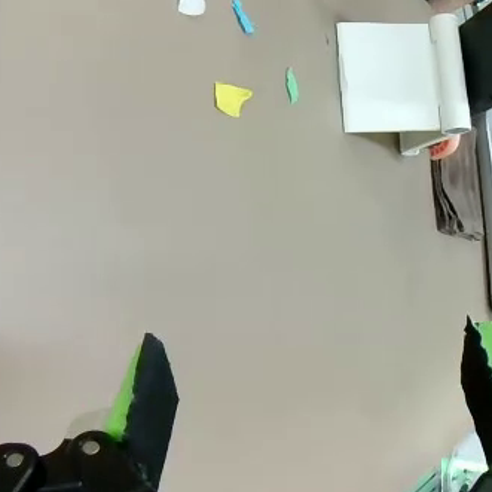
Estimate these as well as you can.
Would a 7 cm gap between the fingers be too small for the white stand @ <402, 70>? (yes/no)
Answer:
yes
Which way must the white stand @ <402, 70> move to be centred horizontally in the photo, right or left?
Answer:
left
